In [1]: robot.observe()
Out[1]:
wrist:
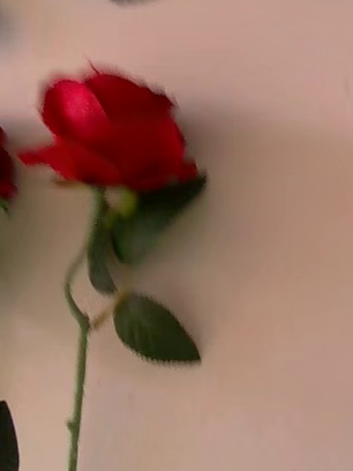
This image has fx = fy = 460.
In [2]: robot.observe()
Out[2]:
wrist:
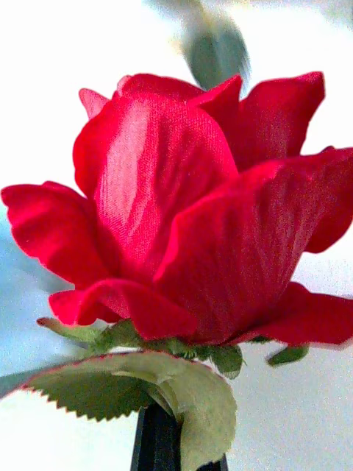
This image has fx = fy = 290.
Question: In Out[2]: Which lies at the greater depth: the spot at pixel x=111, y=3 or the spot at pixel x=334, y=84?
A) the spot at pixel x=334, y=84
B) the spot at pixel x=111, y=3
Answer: B) the spot at pixel x=111, y=3

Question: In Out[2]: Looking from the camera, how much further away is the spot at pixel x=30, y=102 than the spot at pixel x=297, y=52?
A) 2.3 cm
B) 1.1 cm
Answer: A) 2.3 cm

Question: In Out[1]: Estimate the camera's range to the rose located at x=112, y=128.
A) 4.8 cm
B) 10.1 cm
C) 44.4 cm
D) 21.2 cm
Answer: D) 21.2 cm

